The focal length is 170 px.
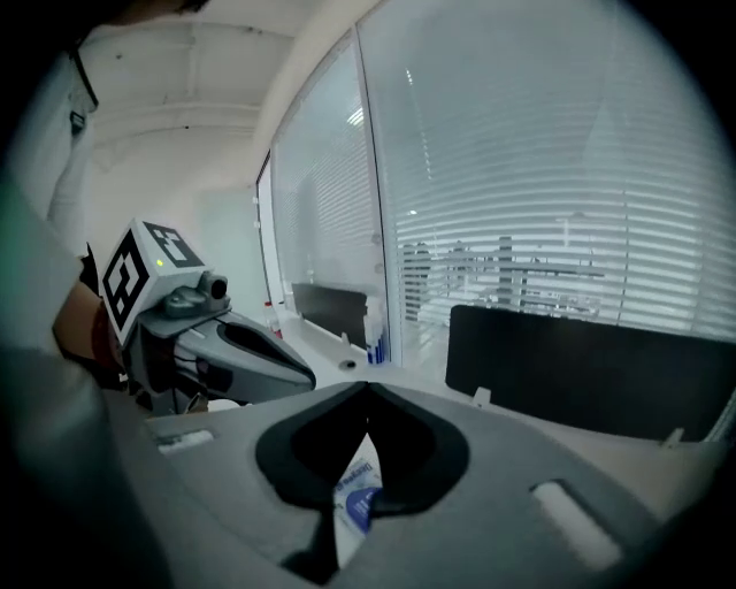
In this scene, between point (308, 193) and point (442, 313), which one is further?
point (308, 193)

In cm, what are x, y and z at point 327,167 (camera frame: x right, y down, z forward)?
(-18.2, -54.0, 64.2)

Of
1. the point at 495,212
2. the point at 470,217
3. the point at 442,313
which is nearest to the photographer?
the point at 495,212

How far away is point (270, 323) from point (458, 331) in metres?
0.746

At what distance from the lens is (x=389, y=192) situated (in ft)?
1.509

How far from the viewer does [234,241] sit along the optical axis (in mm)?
1744

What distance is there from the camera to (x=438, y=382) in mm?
462

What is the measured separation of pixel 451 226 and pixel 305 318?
967 mm

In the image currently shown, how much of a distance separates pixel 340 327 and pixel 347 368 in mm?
212

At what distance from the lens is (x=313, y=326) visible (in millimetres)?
999

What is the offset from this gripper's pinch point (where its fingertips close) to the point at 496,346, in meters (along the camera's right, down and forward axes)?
(0.269, 0.059, 0.199)

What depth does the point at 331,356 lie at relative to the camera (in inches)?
26.12

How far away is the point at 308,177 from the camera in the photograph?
2.512ft

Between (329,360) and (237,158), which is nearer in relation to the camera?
(329,360)

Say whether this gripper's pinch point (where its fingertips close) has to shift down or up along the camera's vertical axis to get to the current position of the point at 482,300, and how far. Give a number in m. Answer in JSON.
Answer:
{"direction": "up", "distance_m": 0.035}

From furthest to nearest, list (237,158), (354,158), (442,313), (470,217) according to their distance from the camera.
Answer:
1. (237,158)
2. (354,158)
3. (442,313)
4. (470,217)

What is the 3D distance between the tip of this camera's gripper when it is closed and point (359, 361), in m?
0.545

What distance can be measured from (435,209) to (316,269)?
655 mm

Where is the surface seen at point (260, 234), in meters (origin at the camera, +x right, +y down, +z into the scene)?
(-1.347, -0.726, 1.883)

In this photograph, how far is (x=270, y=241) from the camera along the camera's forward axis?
161.7cm

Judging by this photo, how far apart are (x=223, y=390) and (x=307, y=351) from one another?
67.3cm

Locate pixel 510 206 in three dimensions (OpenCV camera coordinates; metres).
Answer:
(0.271, -0.167, 0.261)

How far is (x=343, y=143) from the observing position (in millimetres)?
542

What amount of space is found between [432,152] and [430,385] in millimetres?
621

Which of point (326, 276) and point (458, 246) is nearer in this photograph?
point (458, 246)

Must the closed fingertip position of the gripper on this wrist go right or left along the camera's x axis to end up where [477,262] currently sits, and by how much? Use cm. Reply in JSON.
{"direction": "right", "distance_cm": 24.0}

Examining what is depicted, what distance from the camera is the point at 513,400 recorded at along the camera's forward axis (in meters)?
0.282
